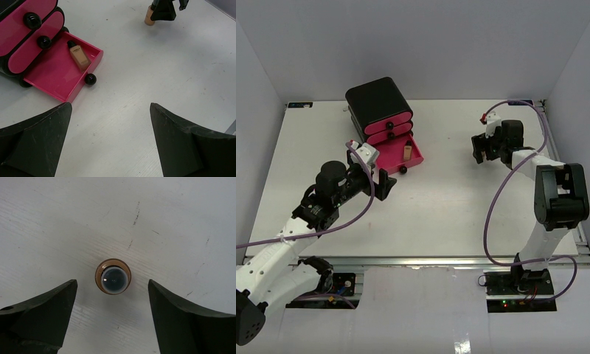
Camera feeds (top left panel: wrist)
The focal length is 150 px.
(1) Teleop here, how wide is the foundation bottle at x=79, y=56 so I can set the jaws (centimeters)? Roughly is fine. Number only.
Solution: 3
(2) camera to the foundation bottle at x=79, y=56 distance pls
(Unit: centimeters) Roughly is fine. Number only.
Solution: 38
